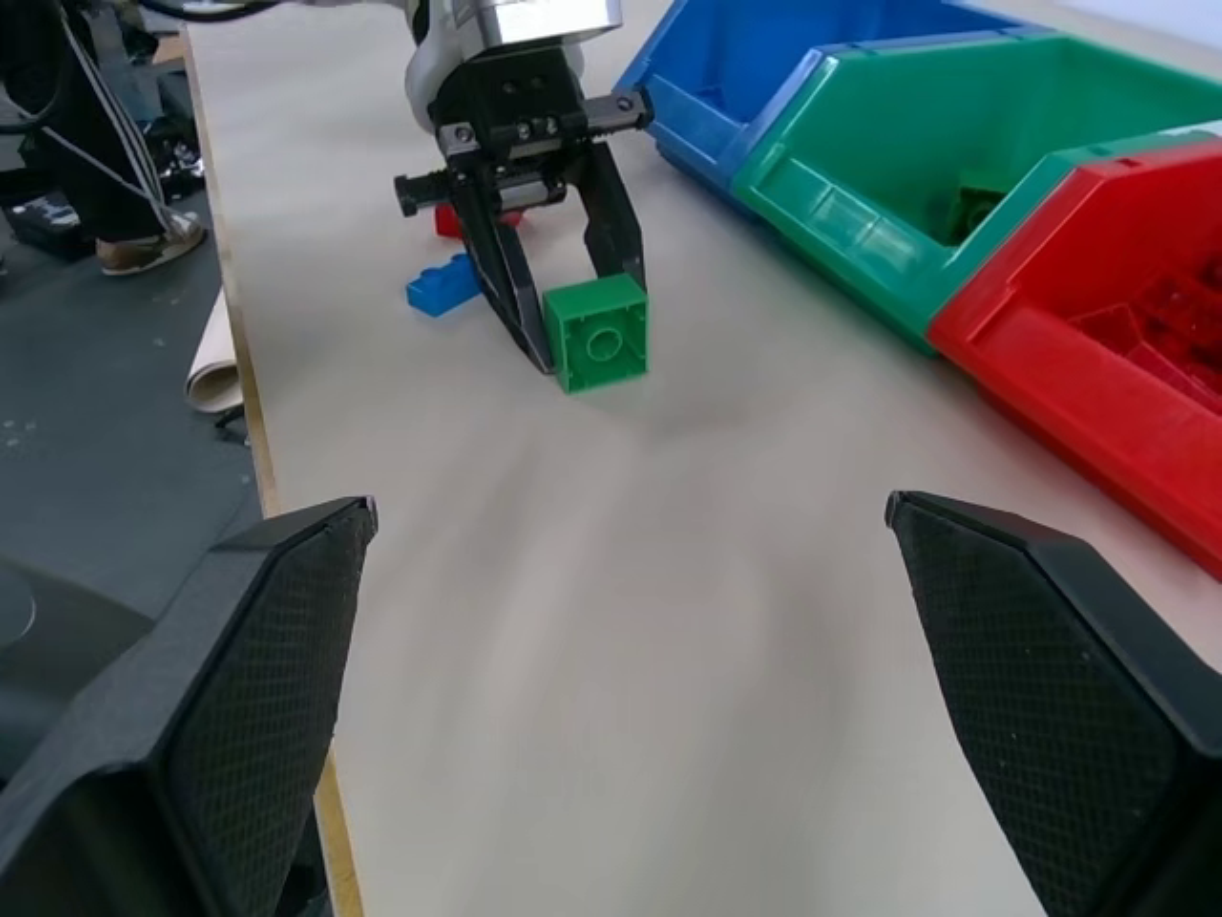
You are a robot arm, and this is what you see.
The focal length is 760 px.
Would a leftward swipe starting at the red block at pixel (1054, 333), as seen by the camera, head toward the small blue block at pixel (443, 287)? Yes.
In standard pixel coordinates, does the green block at pixel (596, 319) have a smaller x-coordinate than the red block at pixel (1054, 333)? Yes.
